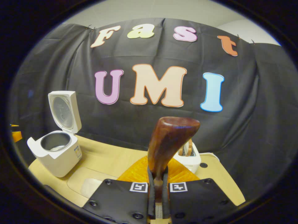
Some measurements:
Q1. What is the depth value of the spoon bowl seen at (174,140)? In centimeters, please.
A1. approx. 6.5 cm

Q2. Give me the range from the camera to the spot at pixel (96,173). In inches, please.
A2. approx. 13.3 in

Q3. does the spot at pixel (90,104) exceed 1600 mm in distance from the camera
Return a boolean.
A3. false

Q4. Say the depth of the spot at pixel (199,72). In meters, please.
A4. approx. 0.553 m

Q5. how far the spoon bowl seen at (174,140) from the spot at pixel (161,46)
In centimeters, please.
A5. approx. 74.8 cm

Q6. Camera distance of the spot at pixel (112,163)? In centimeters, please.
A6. approx. 44.2 cm

